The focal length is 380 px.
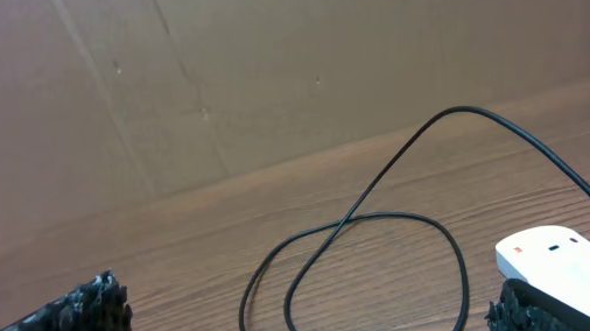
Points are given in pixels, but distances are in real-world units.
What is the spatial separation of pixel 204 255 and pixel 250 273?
86mm

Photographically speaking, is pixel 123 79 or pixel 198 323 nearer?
pixel 198 323

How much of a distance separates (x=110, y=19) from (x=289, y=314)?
495mm

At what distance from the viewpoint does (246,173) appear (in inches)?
25.79

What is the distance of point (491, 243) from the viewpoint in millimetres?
337

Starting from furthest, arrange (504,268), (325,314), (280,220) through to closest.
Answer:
(280,220), (325,314), (504,268)

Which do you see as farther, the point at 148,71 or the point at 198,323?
the point at 148,71

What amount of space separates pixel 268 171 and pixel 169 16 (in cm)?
27.9

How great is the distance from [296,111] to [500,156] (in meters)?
0.309

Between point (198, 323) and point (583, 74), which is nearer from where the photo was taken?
point (198, 323)

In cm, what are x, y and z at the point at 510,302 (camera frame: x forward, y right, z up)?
(8.7, 5.1, -3.3)

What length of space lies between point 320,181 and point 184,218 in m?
0.214

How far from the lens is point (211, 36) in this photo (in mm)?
573

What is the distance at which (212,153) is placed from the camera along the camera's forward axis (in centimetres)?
65.1

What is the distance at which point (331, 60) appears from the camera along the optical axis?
58.0 cm

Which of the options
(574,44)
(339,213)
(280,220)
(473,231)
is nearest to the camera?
(473,231)

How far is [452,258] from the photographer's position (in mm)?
337

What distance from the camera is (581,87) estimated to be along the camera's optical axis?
0.536m

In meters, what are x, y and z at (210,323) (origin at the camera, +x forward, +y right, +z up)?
(0.369, -0.080, -0.151)

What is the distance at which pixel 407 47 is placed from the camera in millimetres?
567

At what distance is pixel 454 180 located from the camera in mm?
441

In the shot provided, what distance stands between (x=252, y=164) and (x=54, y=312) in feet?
1.916

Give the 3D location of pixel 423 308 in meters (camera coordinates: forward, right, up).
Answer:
(0.302, 0.104, -0.115)
